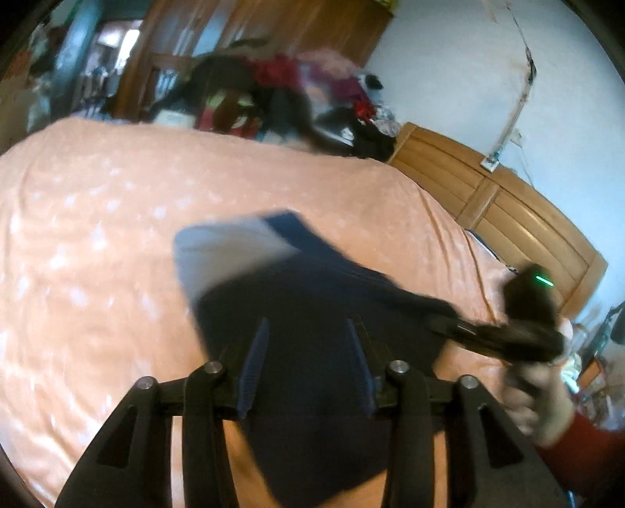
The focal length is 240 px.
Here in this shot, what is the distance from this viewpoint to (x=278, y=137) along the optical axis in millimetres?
1340

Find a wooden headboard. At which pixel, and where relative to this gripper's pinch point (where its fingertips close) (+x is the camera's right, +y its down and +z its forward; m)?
[500, 219], offset (0.925, -0.255, 0.782)

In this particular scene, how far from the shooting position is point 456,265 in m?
0.709

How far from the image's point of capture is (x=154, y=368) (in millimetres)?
187

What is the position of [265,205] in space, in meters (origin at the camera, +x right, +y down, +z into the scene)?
(-0.111, -0.141, 0.568)

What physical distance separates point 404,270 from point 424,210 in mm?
459

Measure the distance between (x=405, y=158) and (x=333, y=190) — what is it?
2.798ft

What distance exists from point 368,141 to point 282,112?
0.560 meters

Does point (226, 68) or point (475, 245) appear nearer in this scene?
point (475, 245)

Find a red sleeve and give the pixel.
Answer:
(586, 461)

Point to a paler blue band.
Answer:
[231,250]

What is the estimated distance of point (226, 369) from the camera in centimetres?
7.6

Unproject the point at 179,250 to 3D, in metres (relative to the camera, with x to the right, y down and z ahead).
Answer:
(-0.196, -0.021, 0.324)

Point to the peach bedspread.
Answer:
[98, 242]

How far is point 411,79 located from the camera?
52.67 inches

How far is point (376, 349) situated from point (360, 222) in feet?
2.144

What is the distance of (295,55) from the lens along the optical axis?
1197 mm

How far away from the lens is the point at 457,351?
1.351ft

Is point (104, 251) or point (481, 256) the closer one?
point (104, 251)

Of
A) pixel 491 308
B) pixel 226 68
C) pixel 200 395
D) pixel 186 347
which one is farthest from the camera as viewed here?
pixel 226 68

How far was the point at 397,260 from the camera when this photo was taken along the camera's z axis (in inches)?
24.37
